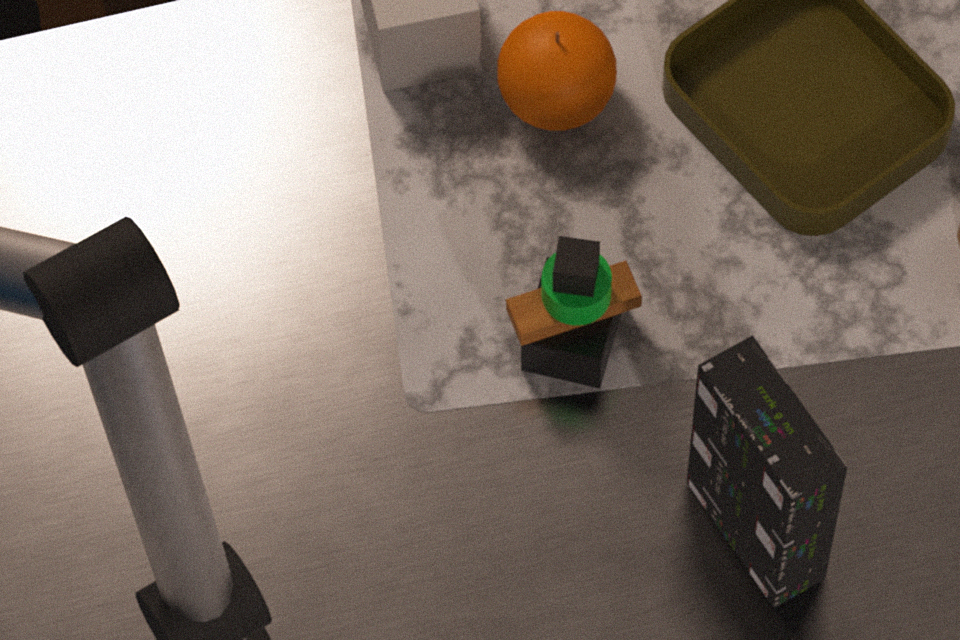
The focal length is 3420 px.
### How far is the block @ [576, 266] located from the surface at [437, 460], in m?
0.16

### Camera distance of the surface at [430, 375], in m?
2.21

### Are the camera and the tray @ [808, 105] separated by more than 1.4 meters?
Yes

### What's the z-distance of the box @ [764, 471] from the camera, in m?
2.01

### At what distance from the camera does the block @ [576, 266] appear, in m?
2.13

### How far off is the surface at [741, 560] from whoever took this picture, in m?
2.15

### how far away is the surface at [878, 168] from the camera in this shot
In m, please.
2.27

